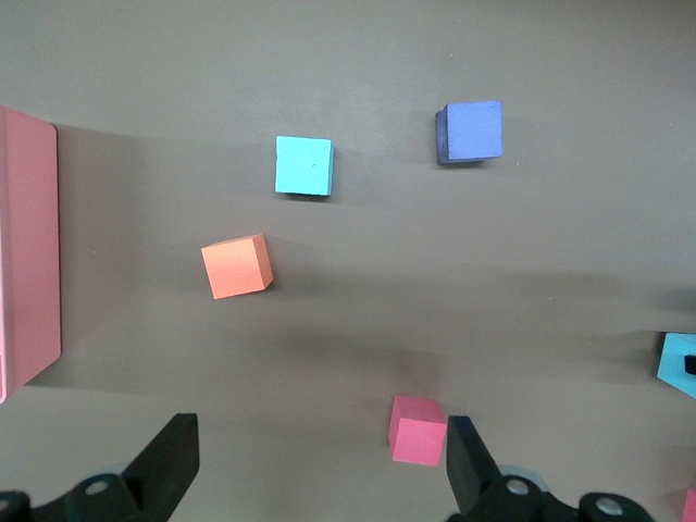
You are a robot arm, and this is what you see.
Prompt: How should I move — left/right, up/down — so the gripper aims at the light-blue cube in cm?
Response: Left 4.2 cm / up 14.4 cm.

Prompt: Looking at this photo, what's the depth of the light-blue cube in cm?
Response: About 45.3 cm.

